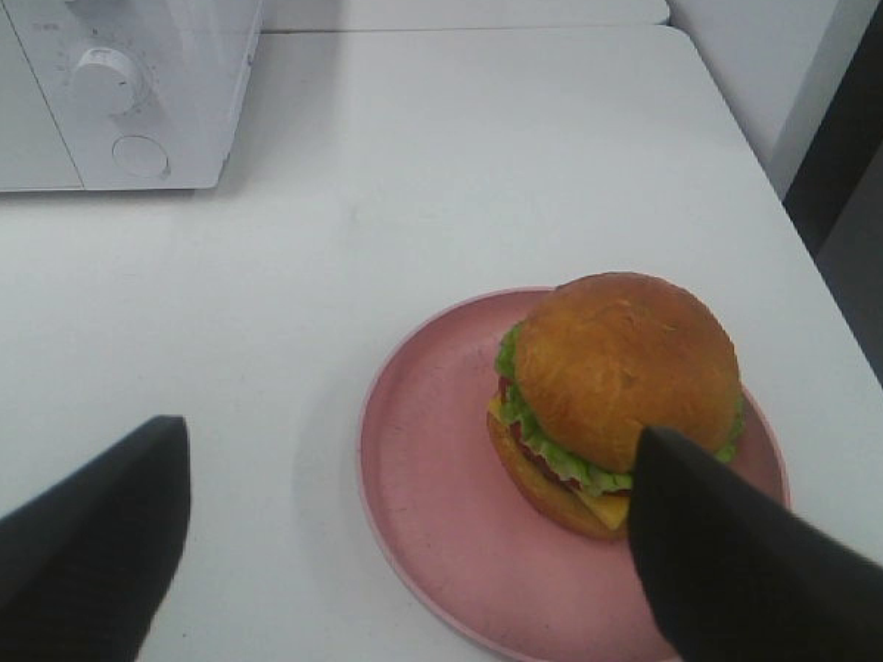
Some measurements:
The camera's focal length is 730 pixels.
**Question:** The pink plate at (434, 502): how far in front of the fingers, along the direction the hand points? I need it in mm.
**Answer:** about 204 mm

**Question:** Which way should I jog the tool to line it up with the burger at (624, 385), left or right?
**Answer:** right

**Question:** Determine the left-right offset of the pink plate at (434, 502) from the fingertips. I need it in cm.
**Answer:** right 1.1 cm

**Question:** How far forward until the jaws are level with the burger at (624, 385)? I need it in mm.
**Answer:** about 169 mm

